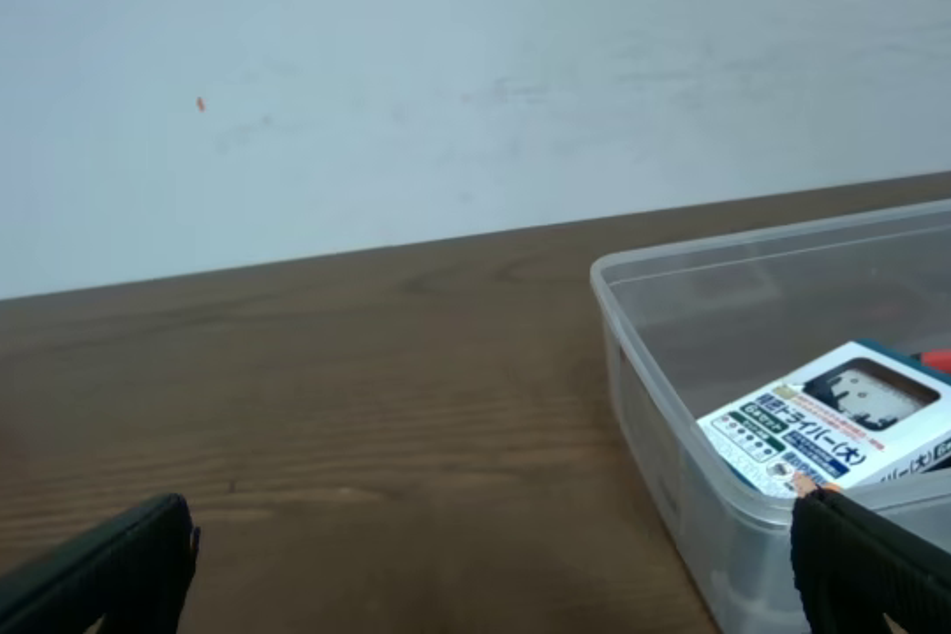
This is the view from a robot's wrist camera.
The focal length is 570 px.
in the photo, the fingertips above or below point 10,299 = below
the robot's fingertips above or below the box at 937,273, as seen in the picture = below
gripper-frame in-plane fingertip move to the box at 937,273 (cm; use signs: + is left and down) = -28, 6
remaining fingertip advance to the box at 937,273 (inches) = 11
